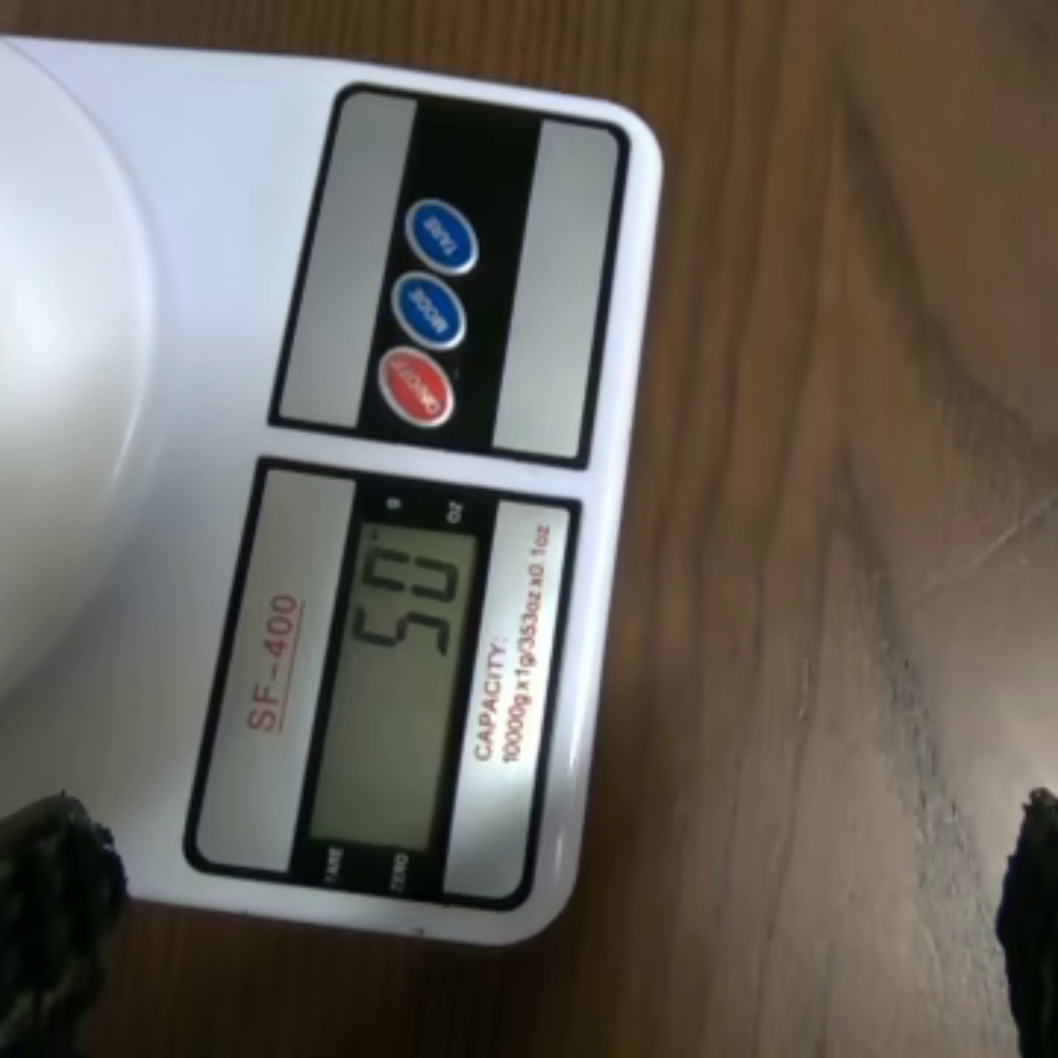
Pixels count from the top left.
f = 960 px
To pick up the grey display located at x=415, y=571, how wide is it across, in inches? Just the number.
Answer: 0.8
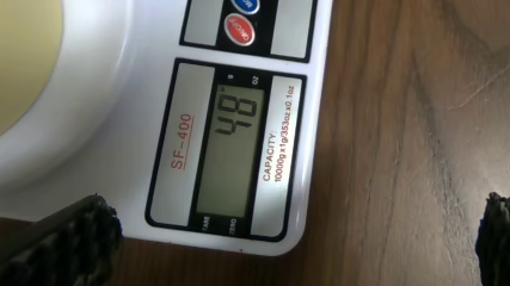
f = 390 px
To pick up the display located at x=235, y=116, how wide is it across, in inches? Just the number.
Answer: 0.8
